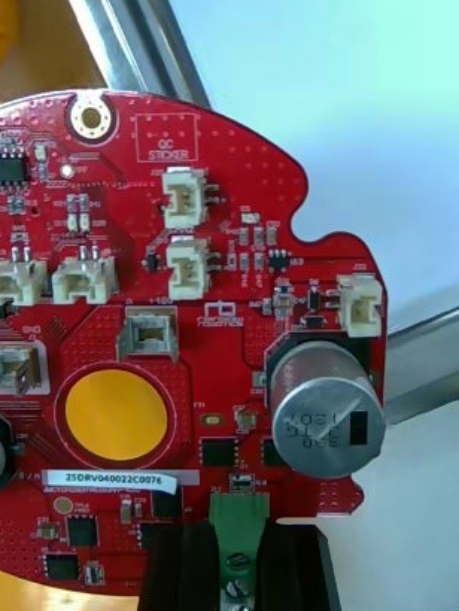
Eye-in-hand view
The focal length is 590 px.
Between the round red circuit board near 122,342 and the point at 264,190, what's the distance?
approx. 34 millimetres
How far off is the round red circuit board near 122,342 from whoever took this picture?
approx. 98 millimetres
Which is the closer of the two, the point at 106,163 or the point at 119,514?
the point at 106,163
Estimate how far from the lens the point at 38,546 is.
approx. 114 millimetres
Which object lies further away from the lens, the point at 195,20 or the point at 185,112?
the point at 195,20
